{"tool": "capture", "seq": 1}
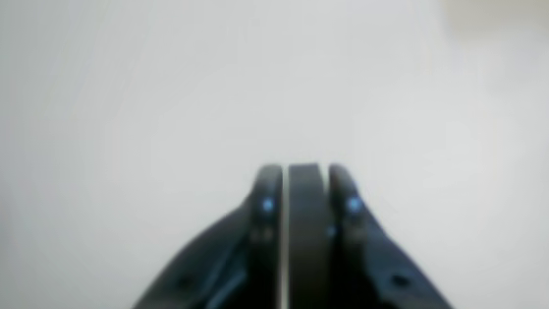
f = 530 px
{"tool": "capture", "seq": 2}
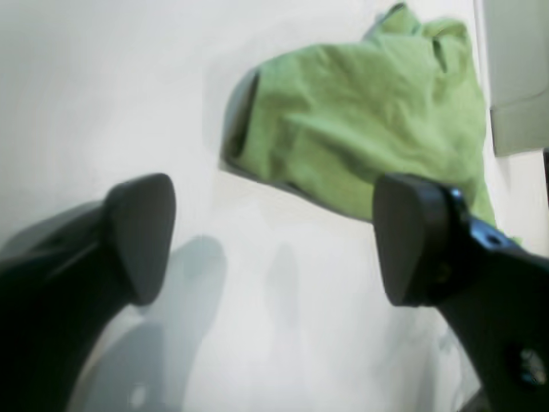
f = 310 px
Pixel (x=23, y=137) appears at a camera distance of 10.4 centimetres.
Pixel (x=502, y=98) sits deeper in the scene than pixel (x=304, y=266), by 47.7 centimetres.
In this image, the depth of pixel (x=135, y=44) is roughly 13.4 centimetres.
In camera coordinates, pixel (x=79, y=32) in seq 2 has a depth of 12.0 centimetres.
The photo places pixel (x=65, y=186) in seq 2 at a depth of 11.1 centimetres.
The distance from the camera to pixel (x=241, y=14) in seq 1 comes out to 26.4 centimetres.
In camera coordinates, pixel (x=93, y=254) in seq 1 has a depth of 24.1 centimetres.
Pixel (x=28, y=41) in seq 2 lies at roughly 10.9 centimetres from the camera.
